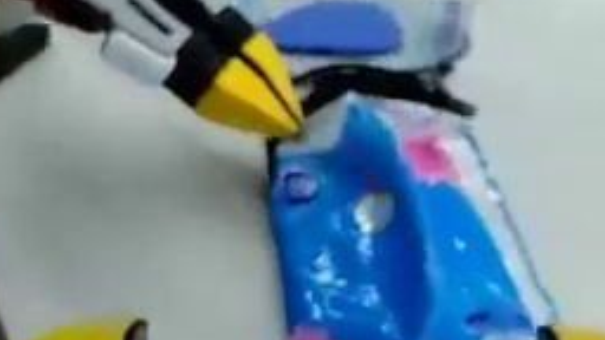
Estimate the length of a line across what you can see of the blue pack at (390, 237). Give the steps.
Actual size ~ 9.8 cm
Endpoints: (281, 264), (507, 210)
Apparent size = sqrt((507 - 281)**2 + (264 - 210)**2) = 232 px
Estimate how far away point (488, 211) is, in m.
0.199
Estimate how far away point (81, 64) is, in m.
0.417
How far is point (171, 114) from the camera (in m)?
0.336
